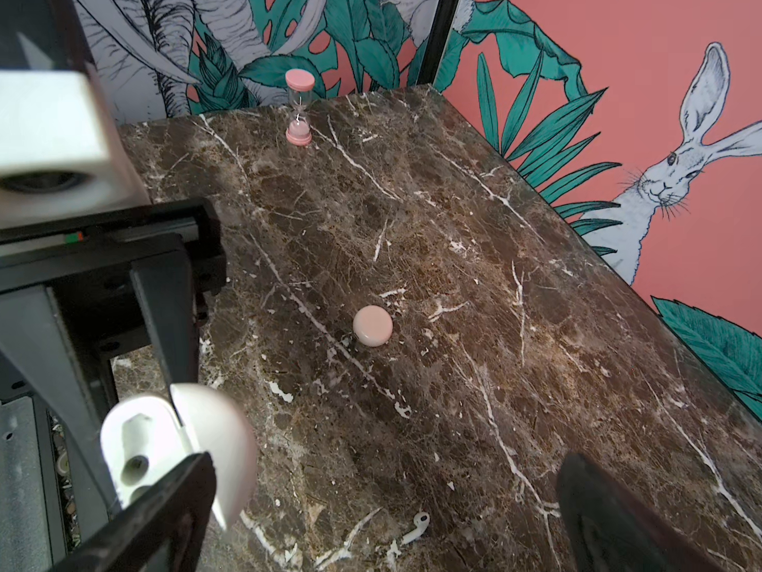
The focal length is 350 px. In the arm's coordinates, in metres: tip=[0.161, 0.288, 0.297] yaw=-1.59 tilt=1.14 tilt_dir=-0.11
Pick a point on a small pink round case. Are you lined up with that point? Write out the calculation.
Small pink round case: at (373, 325)
Where the gripper would land if lowered vertically: (318, 538)
Gap right in the image ≈ 0.043 m
Gap up in the image ≈ 0.196 m
Image right, in the arm's axes = (cos(yaw), sin(yaw)) = (cos(-1.59), sin(-1.59)) = (-0.019, -1.000)
Image up, in the arm's axes = (-sin(yaw), cos(yaw)) = (1.000, -0.019)
Move = gap right * image right + gap up * image up = 0.043 * (-0.019, -1.000) + 0.196 * (1.000, -0.019) = (0.195, -0.047) m
New position = tip + move = (0.161, 0.288) + (0.195, -0.047) = (0.356, 0.241) m
Distance to move = sqrt(0.195^2 + (-0.047)^2) = 0.201 m
Lined up (within 0.02 m)? 0.201 >= 0.02, so no
